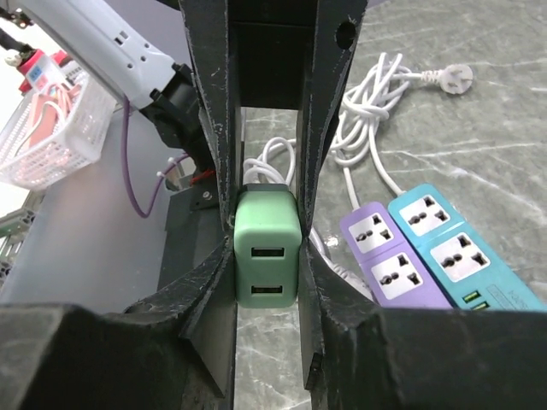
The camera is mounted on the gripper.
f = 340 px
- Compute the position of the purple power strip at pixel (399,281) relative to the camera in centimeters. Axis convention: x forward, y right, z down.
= (28.7, 10.3, 6.7)
